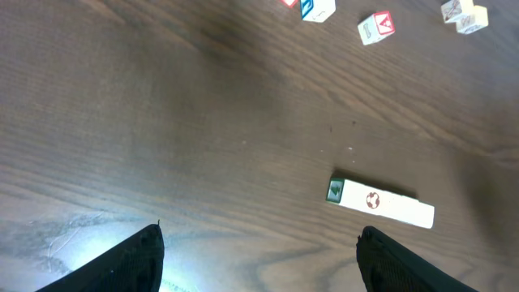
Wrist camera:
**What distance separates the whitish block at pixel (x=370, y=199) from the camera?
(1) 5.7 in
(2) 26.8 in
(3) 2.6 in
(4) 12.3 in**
4

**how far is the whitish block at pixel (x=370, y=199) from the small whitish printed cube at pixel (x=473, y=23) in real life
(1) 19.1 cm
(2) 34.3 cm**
2

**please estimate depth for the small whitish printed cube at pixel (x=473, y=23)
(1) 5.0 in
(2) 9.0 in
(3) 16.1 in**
3

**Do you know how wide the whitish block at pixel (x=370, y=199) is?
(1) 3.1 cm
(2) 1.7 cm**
1

